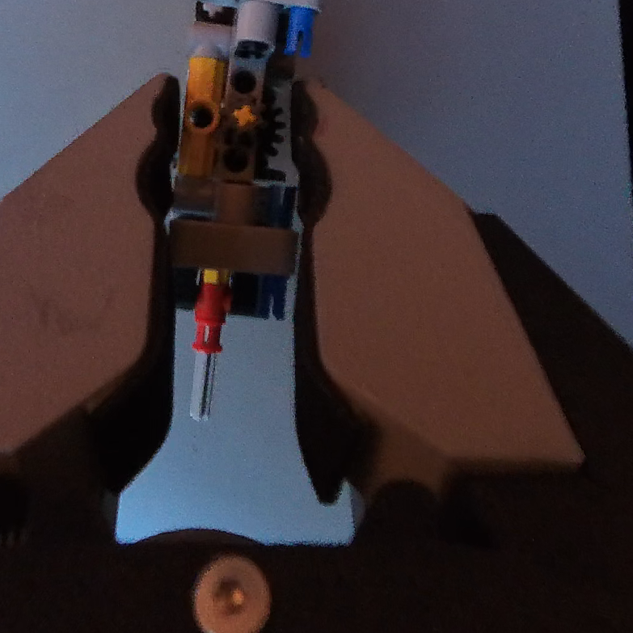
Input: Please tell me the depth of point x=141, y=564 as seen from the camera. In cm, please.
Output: 5.8 cm
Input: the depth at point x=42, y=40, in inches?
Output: 6.8 in
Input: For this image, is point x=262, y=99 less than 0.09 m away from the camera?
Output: No
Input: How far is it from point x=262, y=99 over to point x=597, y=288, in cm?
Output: 14.8 cm
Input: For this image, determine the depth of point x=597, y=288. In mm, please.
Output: 231 mm
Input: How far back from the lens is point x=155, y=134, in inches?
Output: 4.1 in
